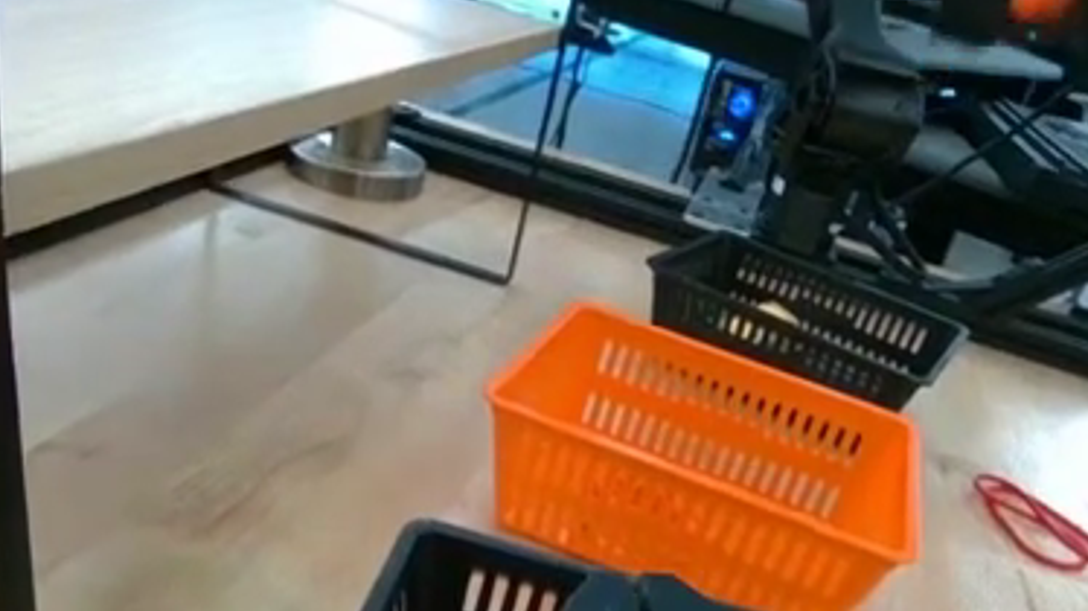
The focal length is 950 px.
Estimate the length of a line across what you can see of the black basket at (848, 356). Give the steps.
True size ≈ 16.7 cm
Opposite edges: (650, 263), (940, 368)
Size in pixels = √((940 − 650)² + (368 − 263)²) = 308 px
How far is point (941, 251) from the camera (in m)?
0.947
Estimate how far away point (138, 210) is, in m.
0.542
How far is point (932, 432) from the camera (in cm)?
53.1
